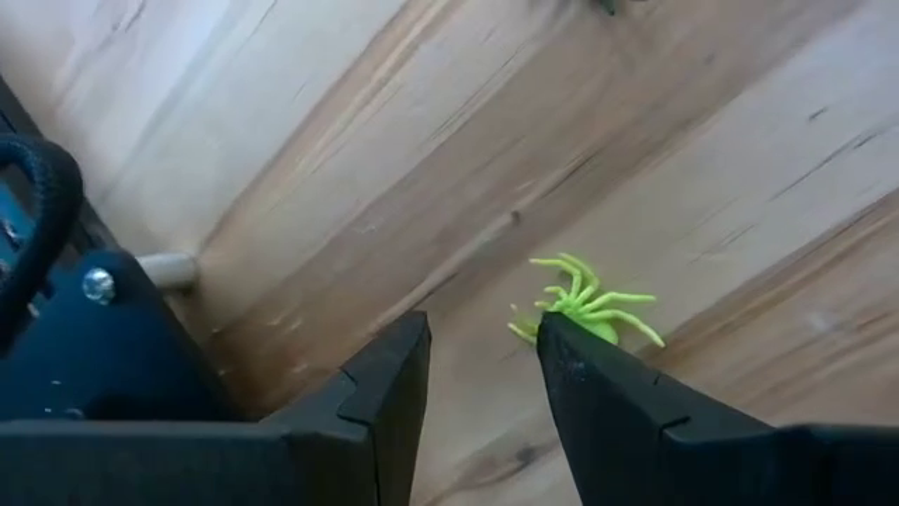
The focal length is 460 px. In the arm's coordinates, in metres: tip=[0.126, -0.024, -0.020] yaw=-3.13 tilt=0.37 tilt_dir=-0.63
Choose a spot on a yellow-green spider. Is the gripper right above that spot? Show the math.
Yellow-green spider: at (583, 304)
Spot straight below the gripper: (495, 336)
Offset right in the image: about 0.020 m
Offset up in the image: about 0.010 m
Image right, in the arm's axes = (cos(yaw), sin(yaw)) = (cos(-3.13), sin(-3.13)) = (-1.000, -0.012)
Image up, in the arm's axes = (-sin(yaw), cos(yaw)) = (0.012, -1.000)
Move = offset right * image right + offset up * image up = 0.020 * (-1.000, -0.012) + 0.010 * (0.012, -1.000) = (-0.020, -0.010) m
New position = tip + move = (0.126, -0.024) + (-0.020, -0.010) = (0.106, -0.034) m
Length of the move = sqrt((-0.020)^2 + (-0.010)^2) = 0.022 m
Lined up (within 0.02 m)? 0.022 >= 0.02, so no
